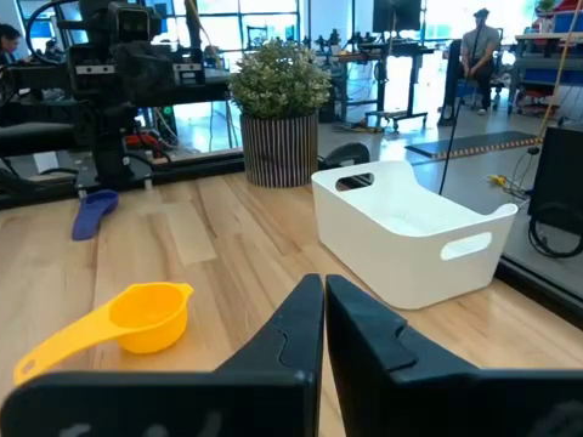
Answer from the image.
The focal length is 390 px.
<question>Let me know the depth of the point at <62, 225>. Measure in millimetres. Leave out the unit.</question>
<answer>566</answer>
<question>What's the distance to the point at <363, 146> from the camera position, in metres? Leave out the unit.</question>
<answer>0.743</answer>
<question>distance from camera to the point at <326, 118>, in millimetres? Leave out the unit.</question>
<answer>5155</answer>
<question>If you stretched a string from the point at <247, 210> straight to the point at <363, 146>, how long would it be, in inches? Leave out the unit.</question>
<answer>11.0</answer>
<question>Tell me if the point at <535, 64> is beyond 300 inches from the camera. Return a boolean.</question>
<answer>False</answer>
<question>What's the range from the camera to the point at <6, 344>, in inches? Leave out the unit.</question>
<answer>13.4</answer>
